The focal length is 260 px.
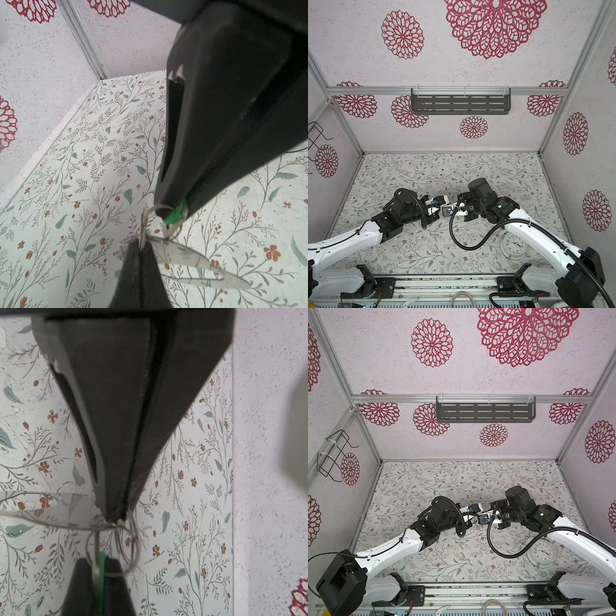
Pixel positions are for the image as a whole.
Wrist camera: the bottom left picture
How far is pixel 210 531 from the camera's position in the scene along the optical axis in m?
0.541

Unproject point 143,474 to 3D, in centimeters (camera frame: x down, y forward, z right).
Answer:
(0.4, 9.6, -0.5)

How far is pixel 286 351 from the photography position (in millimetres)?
633

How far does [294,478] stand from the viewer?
59.4cm

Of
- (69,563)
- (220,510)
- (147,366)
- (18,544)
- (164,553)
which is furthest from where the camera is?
(220,510)

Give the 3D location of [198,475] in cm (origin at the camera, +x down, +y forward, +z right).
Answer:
(2.1, 52.3, 7.6)

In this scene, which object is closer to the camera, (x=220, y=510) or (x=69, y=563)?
(x=69, y=563)

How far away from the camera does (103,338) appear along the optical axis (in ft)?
0.180

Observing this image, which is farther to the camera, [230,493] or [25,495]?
[230,493]

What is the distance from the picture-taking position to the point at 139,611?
0.395 metres

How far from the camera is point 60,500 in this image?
0.296 metres

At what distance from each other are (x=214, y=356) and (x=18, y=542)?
0.891 feet

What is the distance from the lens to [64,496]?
0.989 ft

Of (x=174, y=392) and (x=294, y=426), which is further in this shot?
(x=294, y=426)

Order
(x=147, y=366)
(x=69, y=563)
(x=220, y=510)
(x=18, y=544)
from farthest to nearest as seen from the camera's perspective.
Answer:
(x=220, y=510) → (x=69, y=563) → (x=18, y=544) → (x=147, y=366)

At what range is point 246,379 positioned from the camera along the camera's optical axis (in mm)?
679

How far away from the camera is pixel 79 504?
318 mm

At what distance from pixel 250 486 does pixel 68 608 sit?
2.017ft

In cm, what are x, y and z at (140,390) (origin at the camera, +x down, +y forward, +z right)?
(-1.8, 7.0, -0.4)

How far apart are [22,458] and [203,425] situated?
1.216 ft

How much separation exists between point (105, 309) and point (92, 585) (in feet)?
0.242

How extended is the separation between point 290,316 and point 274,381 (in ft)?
0.478

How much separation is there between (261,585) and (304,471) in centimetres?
22.8
